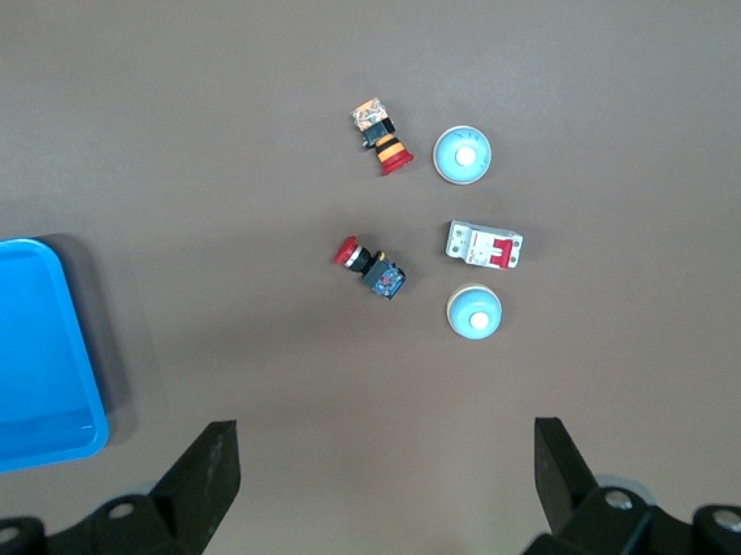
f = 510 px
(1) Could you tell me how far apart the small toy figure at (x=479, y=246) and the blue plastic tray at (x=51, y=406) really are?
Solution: Approximately 0.544 m
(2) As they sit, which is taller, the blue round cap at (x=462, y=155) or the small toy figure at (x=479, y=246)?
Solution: The small toy figure
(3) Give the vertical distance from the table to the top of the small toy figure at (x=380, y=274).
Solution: Approximately 0.029 m
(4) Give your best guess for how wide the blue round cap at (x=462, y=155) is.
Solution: Approximately 0.061 m
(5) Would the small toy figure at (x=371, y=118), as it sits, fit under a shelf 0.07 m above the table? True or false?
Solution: True
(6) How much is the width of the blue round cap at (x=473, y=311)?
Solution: Approximately 0.060 m
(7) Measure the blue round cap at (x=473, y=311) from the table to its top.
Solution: Approximately 0.040 m
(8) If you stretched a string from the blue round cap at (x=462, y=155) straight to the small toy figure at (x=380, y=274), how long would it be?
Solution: Approximately 0.159 m
